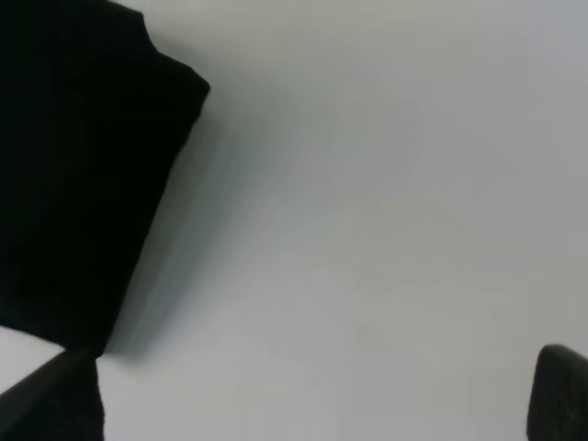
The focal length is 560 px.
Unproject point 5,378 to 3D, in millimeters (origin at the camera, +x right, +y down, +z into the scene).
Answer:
(-156, 84, 303)

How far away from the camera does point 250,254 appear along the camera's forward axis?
32.0cm

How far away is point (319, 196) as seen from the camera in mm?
327

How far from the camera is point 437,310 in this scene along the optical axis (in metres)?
0.324

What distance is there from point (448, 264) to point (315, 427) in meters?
0.120

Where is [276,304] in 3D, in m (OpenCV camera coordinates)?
(-0.011, 0.047, 0.318)

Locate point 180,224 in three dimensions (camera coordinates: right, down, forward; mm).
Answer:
(-66, 1, 319)

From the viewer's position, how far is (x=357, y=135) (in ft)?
1.092

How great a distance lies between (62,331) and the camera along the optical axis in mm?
297

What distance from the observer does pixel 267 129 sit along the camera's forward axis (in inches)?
12.97

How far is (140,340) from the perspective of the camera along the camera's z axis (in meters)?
0.311

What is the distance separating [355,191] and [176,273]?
0.371 ft

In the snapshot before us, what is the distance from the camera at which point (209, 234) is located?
0.320 metres

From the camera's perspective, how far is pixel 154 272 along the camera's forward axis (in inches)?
12.40

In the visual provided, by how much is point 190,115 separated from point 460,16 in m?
0.176

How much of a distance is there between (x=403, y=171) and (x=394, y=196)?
1.6 cm

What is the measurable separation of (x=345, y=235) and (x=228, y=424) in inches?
4.87

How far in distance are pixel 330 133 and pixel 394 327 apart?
4.69 inches
